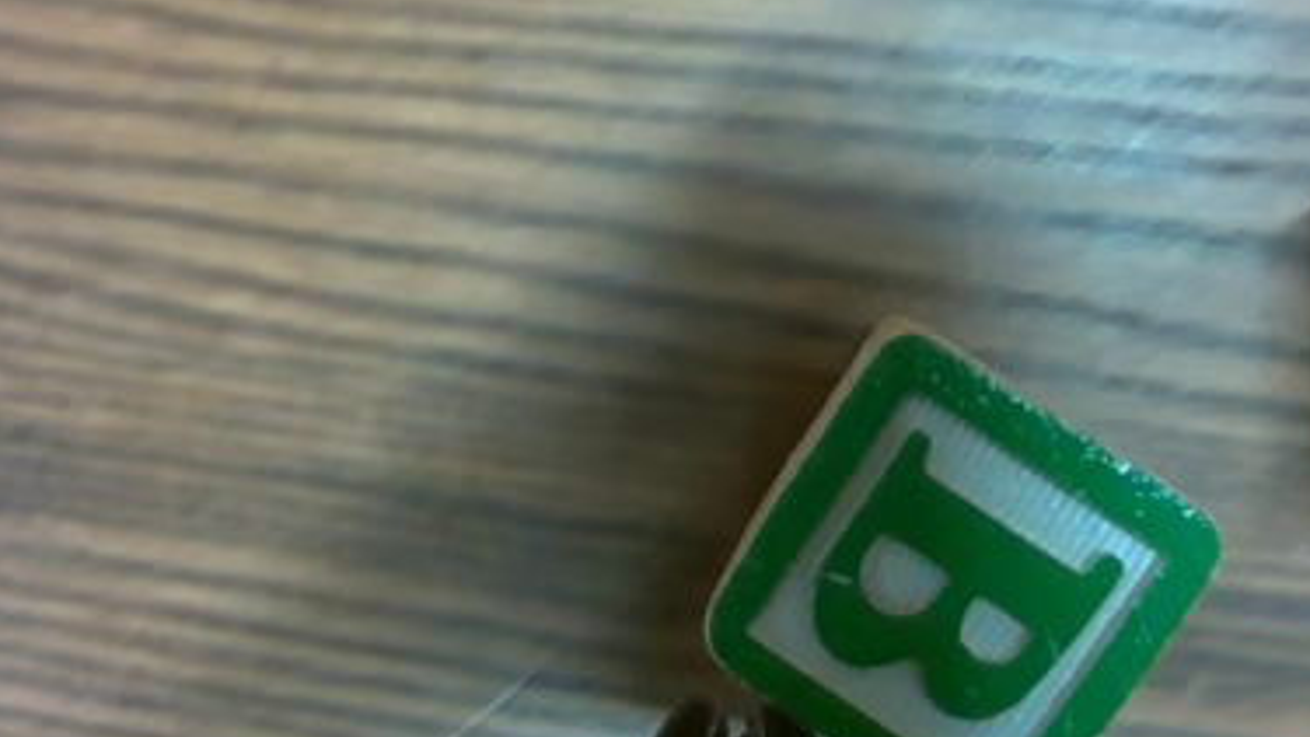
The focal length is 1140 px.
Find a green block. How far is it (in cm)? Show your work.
Location: (969, 574)
Endpoints: (785, 475), (1127, 697)
Size in pixels = √((1127 - 785)² + (697 - 475)²) = 408 px
Physical size ≈ 3.1 cm
Depth = focal length × physical size / size in pixels = 1140 × 3.1 / 408 = 8.7 cm
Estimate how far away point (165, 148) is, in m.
0.122
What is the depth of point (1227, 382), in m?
0.111
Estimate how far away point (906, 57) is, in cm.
11.3
